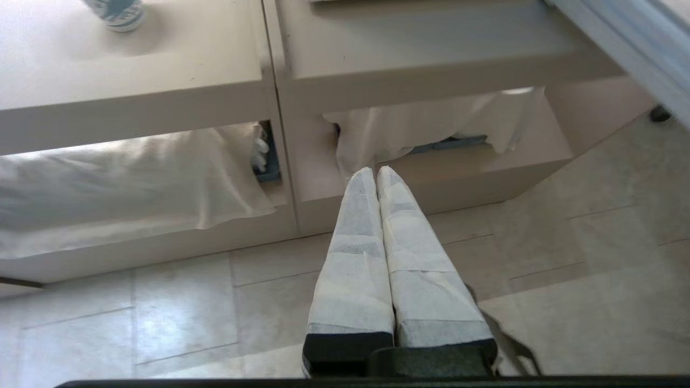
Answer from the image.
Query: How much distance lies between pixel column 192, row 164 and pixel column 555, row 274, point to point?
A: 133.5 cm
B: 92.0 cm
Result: A: 133.5 cm
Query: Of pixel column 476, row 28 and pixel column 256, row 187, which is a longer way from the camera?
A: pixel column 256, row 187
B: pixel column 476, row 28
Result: A: pixel column 256, row 187
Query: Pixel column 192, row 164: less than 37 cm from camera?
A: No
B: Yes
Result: A: No
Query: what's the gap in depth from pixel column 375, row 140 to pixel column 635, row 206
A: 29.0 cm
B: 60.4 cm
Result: B: 60.4 cm
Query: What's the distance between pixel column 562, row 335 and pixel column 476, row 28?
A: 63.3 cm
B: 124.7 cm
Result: B: 124.7 cm
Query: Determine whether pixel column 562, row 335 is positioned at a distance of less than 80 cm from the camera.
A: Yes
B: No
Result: B: No
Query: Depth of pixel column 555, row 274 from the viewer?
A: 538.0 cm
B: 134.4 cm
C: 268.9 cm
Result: B: 134.4 cm
